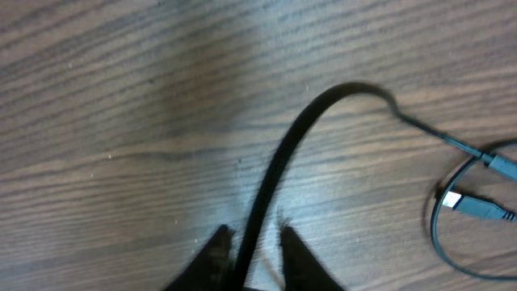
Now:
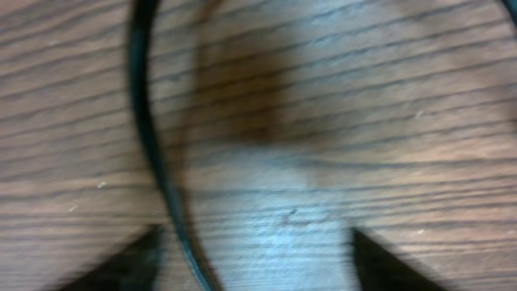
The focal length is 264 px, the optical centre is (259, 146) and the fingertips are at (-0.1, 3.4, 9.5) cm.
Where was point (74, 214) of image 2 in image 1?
[93, 180]
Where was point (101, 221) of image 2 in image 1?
[112, 183]
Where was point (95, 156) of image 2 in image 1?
[103, 138]
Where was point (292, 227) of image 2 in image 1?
[241, 172]
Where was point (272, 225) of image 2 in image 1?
[228, 171]
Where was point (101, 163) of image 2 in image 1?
[108, 142]
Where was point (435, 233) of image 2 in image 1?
[334, 164]
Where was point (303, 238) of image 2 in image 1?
[249, 179]
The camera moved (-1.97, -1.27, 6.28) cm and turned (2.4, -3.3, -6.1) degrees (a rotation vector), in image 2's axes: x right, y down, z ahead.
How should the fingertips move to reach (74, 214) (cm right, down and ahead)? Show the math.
Match in image 1: (93, 180)
Lens distortion: small
Without the rotation = (93, 180) rotated by (-2.4, 3.3, 6.1) degrees = (110, 173)
Shift in y = 173 - 214 = -41 px
Pixels from centre = 173 - 146 = 27 px
Depth = (focal length * move down - pixels from centre * move ahead) / shift = (264 * (-1.27) - 27 * 6.28) / (-41) = (-335.28 - 169.56) / (-41) = -504.84 / (-41) = 12.3 cm
Right of the camera = (x - centre x) * depth / focal length = (74 - 259) * 12.3 / 264 = -8.6 cm
Down from the camera = (y - centre y) * depth / focal length = (214 - 146) * 12.3 / 264 = 3.2 cm
From the fingertips = (right, down, depth) - fingertips = (-8.6, 3.2, 12.3) - (-0.1, 3.4, 9.5) = (-8.5, -0.2, 2.8) cm
Between the fingers? no
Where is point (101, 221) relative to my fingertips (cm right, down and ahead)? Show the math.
Match in image 1: (112, 183)
Lens distortion: small
Without the rotation = (112, 183) rotated by (-2.4, 3.3, 6.1) degrees = (127, 178)
Shift in y = 178 - 221 = -43 px
Pixels from centre = 178 - 146 = 32 px
Depth = (focal length * move down - pixels from centre * move ahead) / shift = (264 * (-1.27) - 32 * 6.28) / (-43) = (-335.28 - 200.96) / (-43) = -536.24 / (-43) = 12.5 cm
Right of the camera = (x - centre x) * depth / focal length = (101 - 259) * 12.5 / 264 = -7.5 cm
Down from the camera = (y - centre y) * depth / focal length = (221 - 146) * 12.5 / 264 = 3.6 cm
From the fingertips = (right, down, depth) - fingertips = (-7.5, 3.6, 12.5) - (-0.1, 3.4, 9.5) = (-7.4, 0.2, 3.0) cm
Between the fingers? no
